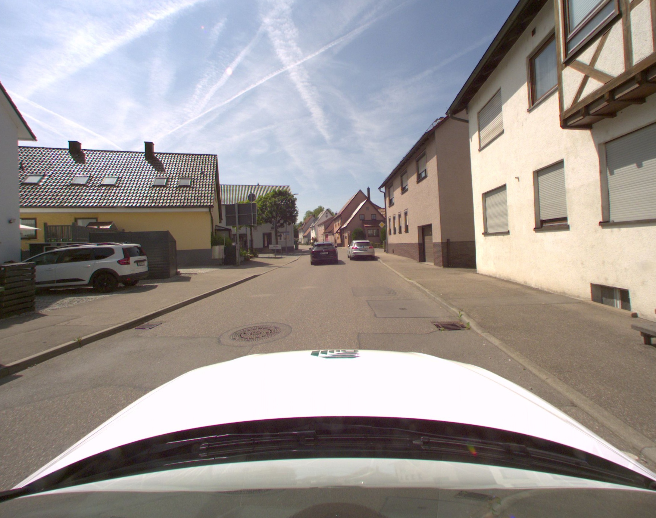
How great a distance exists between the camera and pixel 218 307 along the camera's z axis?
24.3ft

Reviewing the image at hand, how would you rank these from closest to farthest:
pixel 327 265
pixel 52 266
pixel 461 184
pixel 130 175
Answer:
pixel 52 266, pixel 461 184, pixel 327 265, pixel 130 175

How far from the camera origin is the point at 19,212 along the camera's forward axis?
12.5 meters

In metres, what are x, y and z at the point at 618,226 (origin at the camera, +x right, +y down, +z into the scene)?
(4.83, -0.54, 4.78)

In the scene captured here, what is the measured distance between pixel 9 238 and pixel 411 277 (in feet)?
53.2

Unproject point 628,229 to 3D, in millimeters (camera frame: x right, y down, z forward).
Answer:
(4808, -466, 4613)

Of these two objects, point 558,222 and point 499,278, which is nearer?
point 558,222

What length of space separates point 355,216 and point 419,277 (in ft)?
133

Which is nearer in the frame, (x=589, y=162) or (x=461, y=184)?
(x=589, y=162)

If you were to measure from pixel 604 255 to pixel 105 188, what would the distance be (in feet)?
76.6

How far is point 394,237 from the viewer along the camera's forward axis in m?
23.9

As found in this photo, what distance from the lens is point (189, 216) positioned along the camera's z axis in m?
19.1

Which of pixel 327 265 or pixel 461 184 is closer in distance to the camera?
pixel 461 184

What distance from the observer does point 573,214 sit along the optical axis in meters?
5.78

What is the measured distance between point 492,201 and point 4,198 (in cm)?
1869

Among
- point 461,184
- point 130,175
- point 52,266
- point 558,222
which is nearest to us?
point 558,222

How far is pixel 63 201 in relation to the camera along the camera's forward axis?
16.9m

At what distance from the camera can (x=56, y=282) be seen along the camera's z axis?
31.8 feet

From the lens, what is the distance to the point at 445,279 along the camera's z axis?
9.43 metres

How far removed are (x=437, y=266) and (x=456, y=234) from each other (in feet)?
5.84

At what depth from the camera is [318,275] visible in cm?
1247

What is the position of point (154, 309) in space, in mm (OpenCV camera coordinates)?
(-4231, 1202, 7259)

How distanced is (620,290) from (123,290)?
13.3 meters
